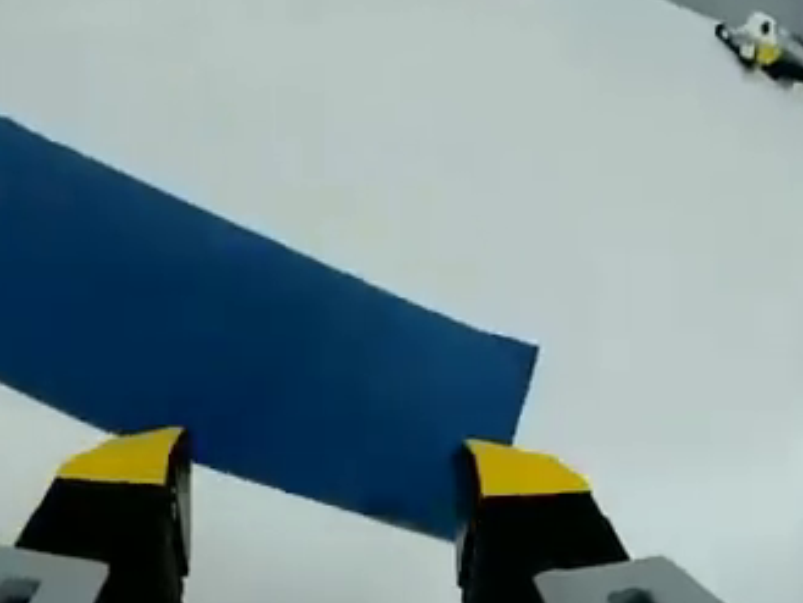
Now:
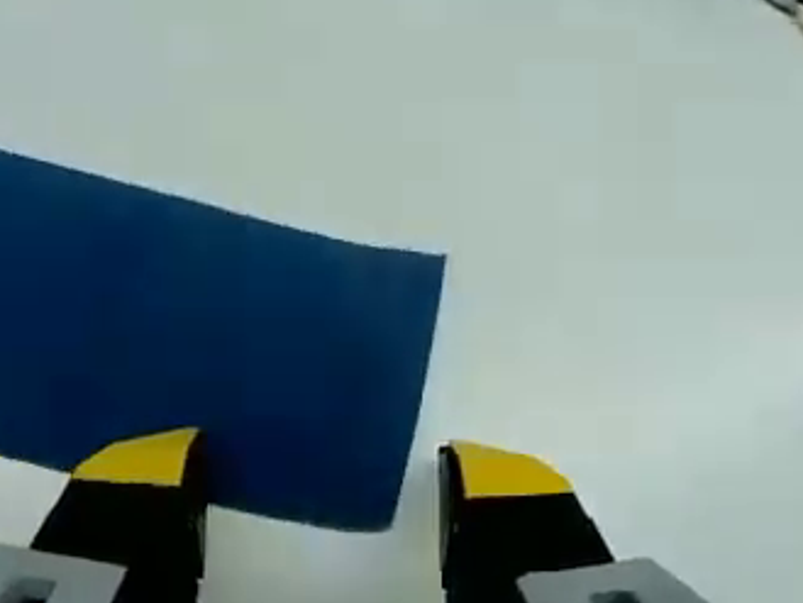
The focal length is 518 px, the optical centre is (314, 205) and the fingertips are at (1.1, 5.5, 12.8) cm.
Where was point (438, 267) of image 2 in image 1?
[530, 356]
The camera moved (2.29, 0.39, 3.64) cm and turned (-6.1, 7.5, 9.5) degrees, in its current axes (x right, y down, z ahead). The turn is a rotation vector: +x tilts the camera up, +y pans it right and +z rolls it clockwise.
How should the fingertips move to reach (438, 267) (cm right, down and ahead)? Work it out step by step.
Match in image 1: (530, 356)
Lens distortion: too large to triangulate
Depth by eye ≈ 16.5 cm
Right of the camera = (x - centre x) × depth / focal length = (438 - 314) × 16.5 / 518 = 3.9 cm
Down from the camera = (y - centre y) × depth / focal length = (267 - 205) × 16.5 / 518 = 2.0 cm
Offset = (right, down, depth) - fingertips = (3.9, 2.0, 16.5) - (1.1, 5.5, 12.8) = (2.8, -3.5, 3.7) cm
Between the fingers? no
